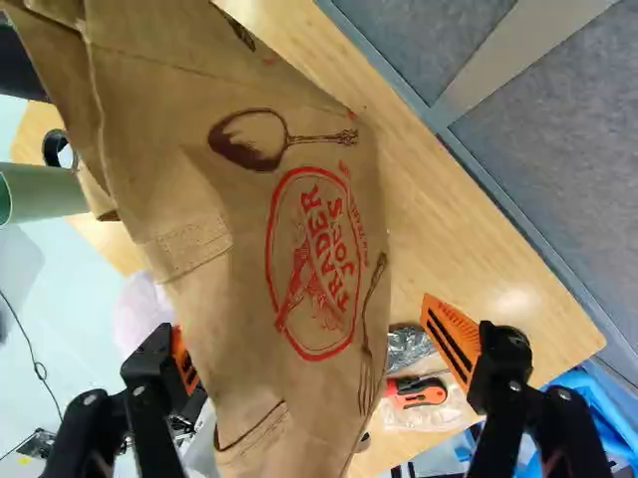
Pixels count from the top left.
Query: In terms of distance from the camera, does the spot at (x=582, y=405) exceed the spot at (x=430, y=242)? Write 1 for yes and 0 for no.
Result: 0
Query: How far away from the viewer does the spot at (x=448, y=45) sit? Answer in a sentence.
Result: The z-distance from the camera to the spot at (x=448, y=45) is 242 millimetres.
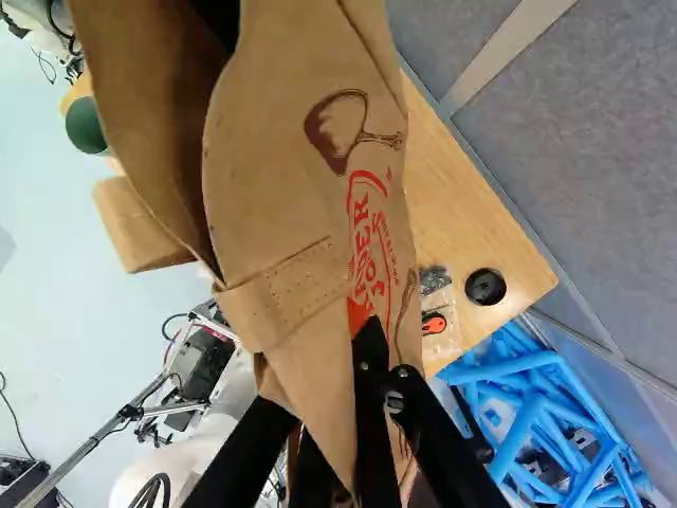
Query: In terms of distance from the camera, does the spot at (x=603, y=199) exceed the spot at (x=509, y=392)? Write 1 for yes and 0 for no.
Result: 0
Query: How far away from the viewer does the spot at (x=63, y=189) sit? Answer in a sentence.
Result: The z-distance from the camera to the spot at (x=63, y=189) is 1254 millimetres.
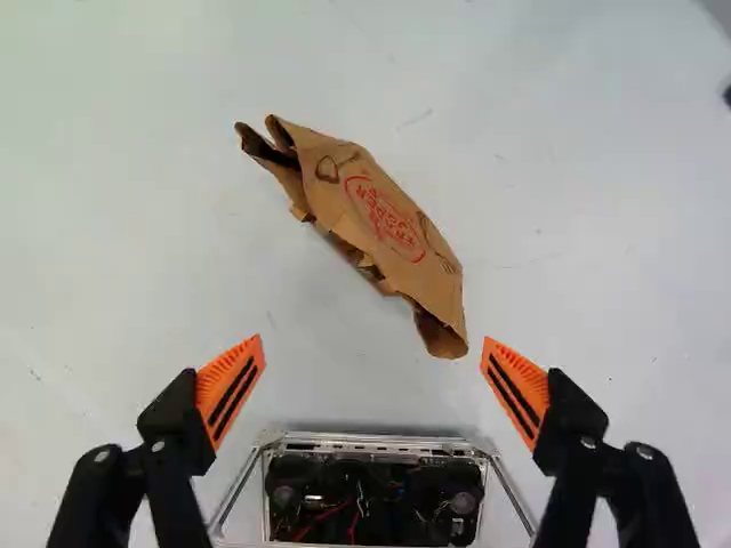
Query: In terms of distance from the camera, does the spot at (x=537, y=489) exceed the spot at (x=576, y=143)? Write 1 for yes and 0 for no.
Result: 1
Query: How far away from the viewer does the spot at (x=618, y=134) sit? Answer in a sentence.
Result: The z-distance from the camera to the spot at (x=618, y=134) is 612 millimetres.
